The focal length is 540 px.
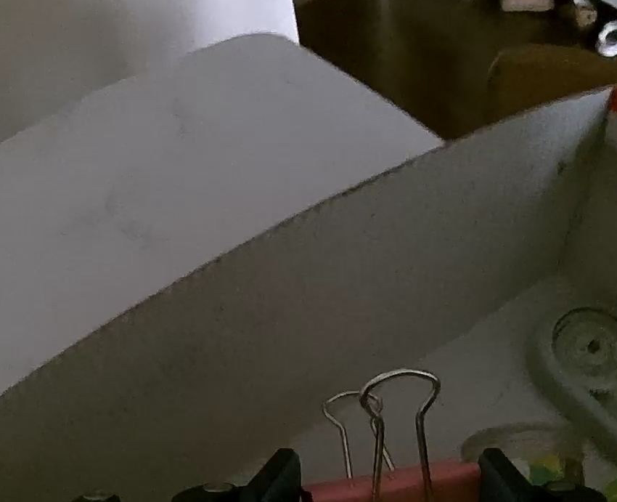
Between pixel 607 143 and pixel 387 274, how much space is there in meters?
0.094

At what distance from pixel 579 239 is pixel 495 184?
0.233 ft

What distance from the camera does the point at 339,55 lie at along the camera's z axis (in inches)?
69.31

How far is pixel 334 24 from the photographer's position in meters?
1.926

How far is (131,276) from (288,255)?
15.3 cm

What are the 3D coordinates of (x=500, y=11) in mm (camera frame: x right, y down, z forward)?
(703, -959, 1871)

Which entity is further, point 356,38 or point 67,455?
point 356,38

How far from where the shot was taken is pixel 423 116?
1.475 m

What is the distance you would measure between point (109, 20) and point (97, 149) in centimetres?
72.5

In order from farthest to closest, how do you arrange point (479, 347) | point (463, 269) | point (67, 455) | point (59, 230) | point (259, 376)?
point (59, 230) > point (479, 347) > point (463, 269) > point (259, 376) > point (67, 455)

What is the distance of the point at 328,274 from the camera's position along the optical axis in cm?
15.7

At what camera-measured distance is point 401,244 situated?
164 mm

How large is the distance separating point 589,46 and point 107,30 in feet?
5.110

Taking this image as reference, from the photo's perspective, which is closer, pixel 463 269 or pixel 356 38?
pixel 463 269

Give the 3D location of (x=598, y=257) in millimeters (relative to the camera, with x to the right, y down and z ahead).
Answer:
(120, 0, 203)

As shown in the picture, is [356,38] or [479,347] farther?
[356,38]

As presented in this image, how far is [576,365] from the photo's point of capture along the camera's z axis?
0.188 metres

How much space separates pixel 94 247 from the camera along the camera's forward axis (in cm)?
29.0

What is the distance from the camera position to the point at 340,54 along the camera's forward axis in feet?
5.799

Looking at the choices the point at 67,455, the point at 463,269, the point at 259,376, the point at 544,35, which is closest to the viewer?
the point at 67,455

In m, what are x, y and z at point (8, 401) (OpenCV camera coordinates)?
(-0.079, 0.035, 0.121)

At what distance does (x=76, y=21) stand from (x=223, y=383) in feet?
3.169

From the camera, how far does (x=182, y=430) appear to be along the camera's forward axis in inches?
6.46
